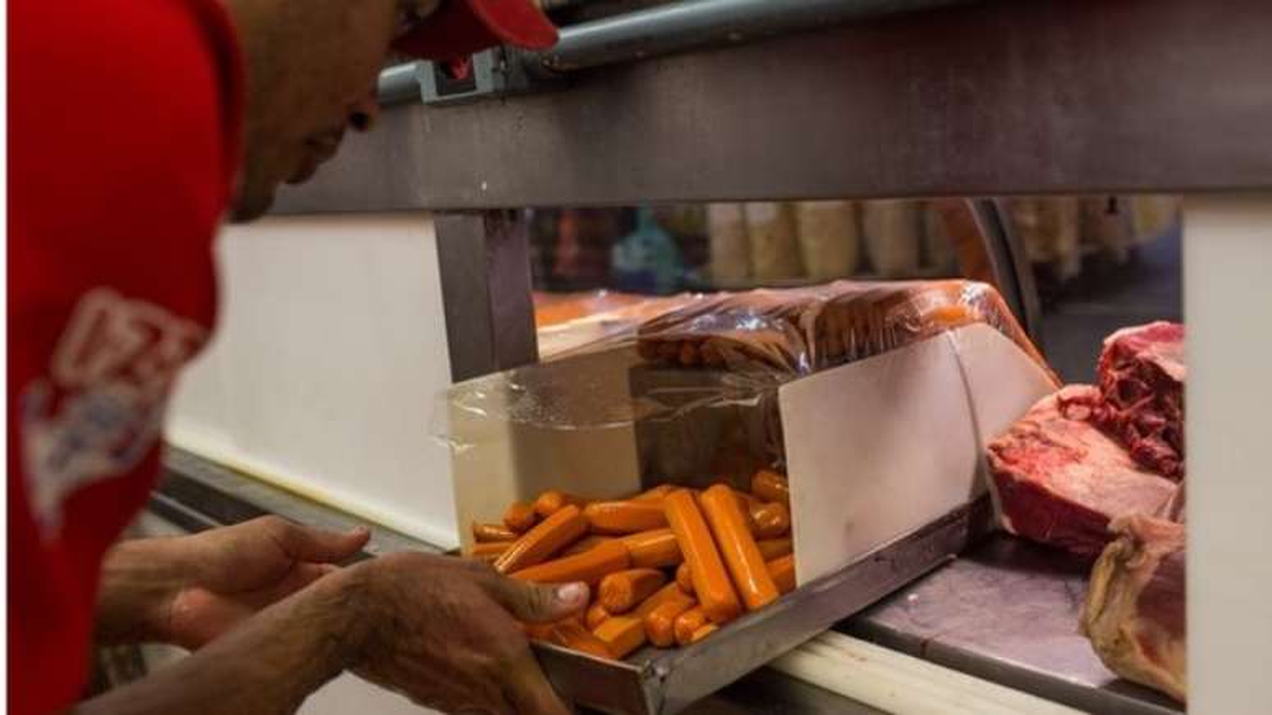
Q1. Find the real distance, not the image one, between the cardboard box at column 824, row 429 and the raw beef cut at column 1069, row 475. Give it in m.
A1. 0.27 m

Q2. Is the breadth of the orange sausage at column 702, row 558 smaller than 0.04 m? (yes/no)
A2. yes

